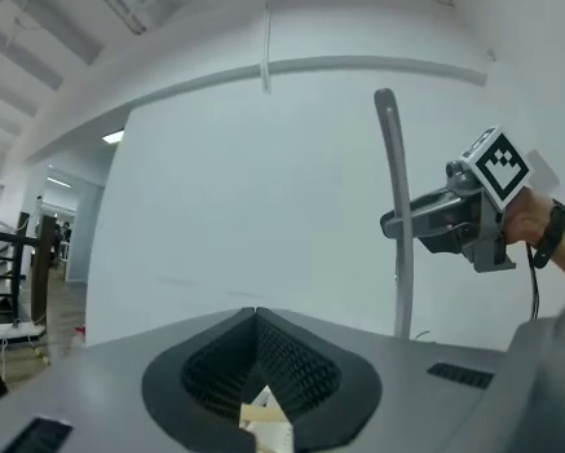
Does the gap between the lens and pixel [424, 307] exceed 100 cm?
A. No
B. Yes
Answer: A
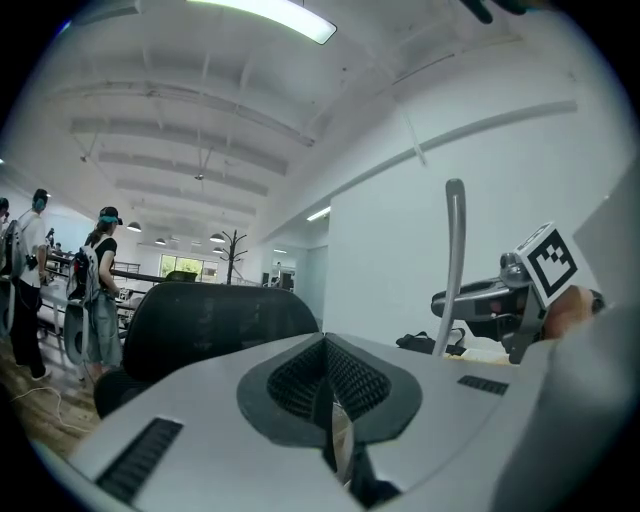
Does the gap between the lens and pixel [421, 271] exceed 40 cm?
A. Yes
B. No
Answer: A
